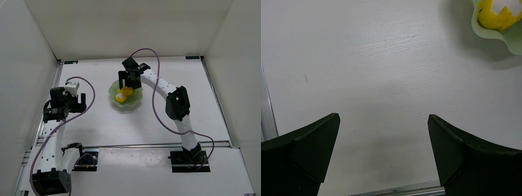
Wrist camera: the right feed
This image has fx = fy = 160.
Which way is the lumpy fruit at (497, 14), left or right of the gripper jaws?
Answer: Right
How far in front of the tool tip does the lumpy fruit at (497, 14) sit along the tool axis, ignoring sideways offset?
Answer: 19.0 cm
